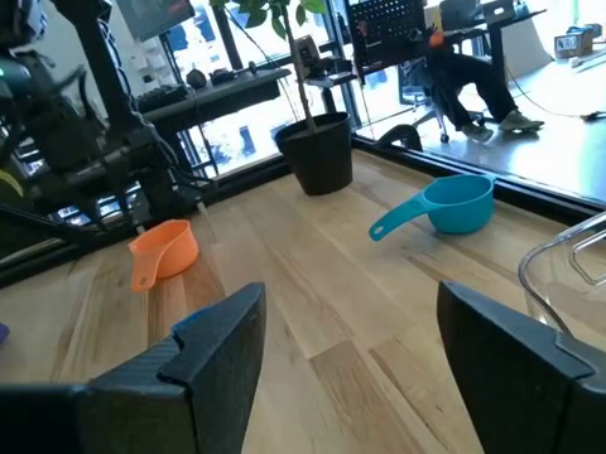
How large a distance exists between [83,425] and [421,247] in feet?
1.344

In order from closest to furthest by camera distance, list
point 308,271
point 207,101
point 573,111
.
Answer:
point 308,271 < point 207,101 < point 573,111

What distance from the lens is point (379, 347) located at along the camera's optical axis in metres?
0.317

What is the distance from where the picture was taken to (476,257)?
377mm

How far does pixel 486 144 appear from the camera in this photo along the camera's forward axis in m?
2.800

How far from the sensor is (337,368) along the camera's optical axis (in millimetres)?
310

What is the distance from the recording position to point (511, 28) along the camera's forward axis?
10.463ft

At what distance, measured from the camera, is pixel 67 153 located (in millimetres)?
455

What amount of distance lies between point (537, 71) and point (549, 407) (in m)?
4.178

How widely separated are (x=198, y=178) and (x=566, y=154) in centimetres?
234.3

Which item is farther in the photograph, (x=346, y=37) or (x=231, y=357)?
(x=346, y=37)

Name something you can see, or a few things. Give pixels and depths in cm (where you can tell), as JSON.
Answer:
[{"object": "teal cup", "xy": [448, 203]}, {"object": "plant pot", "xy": [321, 151], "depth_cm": 59.4}, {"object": "orange cup", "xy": [164, 250], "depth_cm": 50.9}]

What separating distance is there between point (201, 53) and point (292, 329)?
2721mm

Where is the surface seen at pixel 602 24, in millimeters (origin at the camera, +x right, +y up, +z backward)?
(2508, 1697, -3306)

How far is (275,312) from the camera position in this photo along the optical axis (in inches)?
15.67

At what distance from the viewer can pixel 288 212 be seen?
61.0 cm

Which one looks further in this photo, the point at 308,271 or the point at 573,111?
the point at 573,111

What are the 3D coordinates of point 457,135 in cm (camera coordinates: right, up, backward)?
(120.1, 71.0, -312.8)
